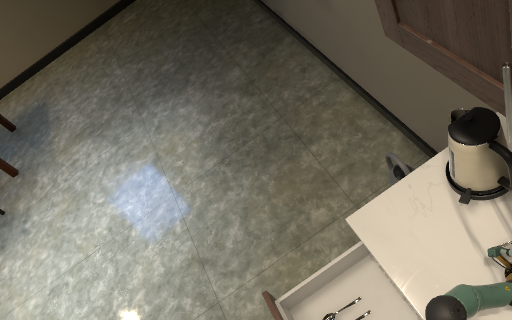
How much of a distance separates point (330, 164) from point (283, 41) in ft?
4.318

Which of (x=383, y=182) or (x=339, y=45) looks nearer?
(x=383, y=182)

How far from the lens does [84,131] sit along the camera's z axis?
412.6 cm

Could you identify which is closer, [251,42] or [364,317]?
[364,317]

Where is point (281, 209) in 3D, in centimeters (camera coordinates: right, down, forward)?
(14.7, 28.6, 268.5)

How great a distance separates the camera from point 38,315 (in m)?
3.052

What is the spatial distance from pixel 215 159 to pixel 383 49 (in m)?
1.456

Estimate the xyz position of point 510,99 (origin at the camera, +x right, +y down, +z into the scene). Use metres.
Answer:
(0.359, -0.085, 0.657)

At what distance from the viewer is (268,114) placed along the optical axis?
3.200 meters

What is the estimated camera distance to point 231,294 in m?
2.504

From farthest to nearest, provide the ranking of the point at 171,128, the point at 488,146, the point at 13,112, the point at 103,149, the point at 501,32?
the point at 13,112 > the point at 103,149 > the point at 171,128 > the point at 488,146 > the point at 501,32

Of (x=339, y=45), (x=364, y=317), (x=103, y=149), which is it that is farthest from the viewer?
(x=103, y=149)

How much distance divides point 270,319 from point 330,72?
5.537 ft

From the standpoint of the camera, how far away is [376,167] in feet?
8.419

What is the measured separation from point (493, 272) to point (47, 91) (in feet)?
15.734

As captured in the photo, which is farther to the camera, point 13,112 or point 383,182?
point 13,112

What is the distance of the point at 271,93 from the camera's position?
10.870 feet

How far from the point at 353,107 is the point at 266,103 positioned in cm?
65.8

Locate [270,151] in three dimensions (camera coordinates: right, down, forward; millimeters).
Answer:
(93, -55, 2989)

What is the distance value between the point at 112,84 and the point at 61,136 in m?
0.668

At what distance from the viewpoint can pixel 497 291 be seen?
93.2 cm

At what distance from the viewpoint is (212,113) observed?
347.6 centimetres

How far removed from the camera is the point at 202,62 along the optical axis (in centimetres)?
393.5
